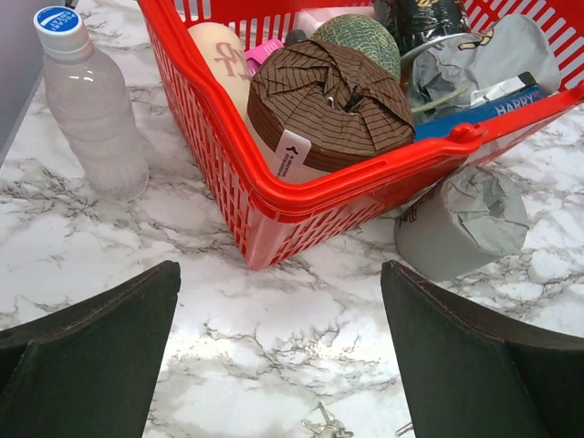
Question: what depth is the surface at 276,170 at
Give it in cm. Just the number.
Answer: 25.6

Question: Compute the norm of the vector from the surface at 436,319 to the surface at 384,19. Give it in cm. Just the number.
Answer: 44.8

Question: Check if the surface at 238,99 is closer to camera than the surface at 558,164. True or false?
Answer: true

Question: How far back from the lens is the surface at 154,113 (cm)? Just the number.
Answer: 47.2

